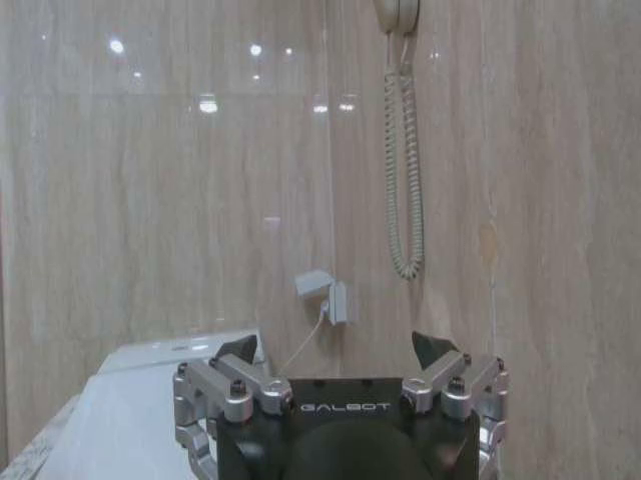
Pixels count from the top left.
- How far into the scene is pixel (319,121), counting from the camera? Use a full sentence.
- Seen from the camera, pixel (319,121) lies at a depth of 1167 millimeters.
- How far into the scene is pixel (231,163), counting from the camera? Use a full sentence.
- Seen from the camera, pixel (231,163) lies at a depth of 1115 millimeters.
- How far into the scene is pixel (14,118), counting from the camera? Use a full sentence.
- Seen from the camera, pixel (14,118) lies at a depth of 1035 millimeters.
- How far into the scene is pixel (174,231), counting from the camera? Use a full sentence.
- Seen from the camera, pixel (174,231) lies at a depth of 1081 millimeters.
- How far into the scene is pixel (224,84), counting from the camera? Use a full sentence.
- Seen from the camera, pixel (224,84) lies at a depth of 1123 millimeters.
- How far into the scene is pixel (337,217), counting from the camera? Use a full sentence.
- Seen from the camera, pixel (337,217) lies at a depth of 1114 millimeters.
